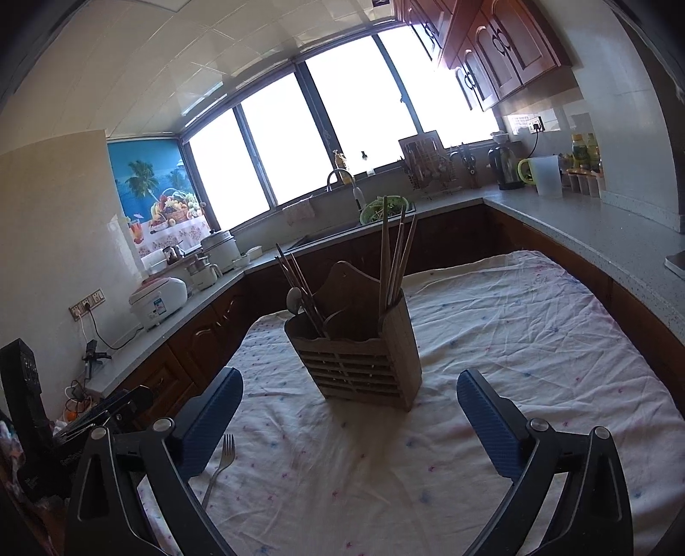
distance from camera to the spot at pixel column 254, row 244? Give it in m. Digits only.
2.08
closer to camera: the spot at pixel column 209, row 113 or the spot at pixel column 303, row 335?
spot at pixel column 303, row 335
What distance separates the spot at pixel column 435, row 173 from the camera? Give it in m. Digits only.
1.41
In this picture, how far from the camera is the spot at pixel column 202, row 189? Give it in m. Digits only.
2.10
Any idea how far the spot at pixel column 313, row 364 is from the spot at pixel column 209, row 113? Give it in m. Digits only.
2.56
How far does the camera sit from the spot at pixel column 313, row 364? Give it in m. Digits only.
0.35
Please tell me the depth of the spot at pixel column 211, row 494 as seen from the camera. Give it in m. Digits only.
0.24
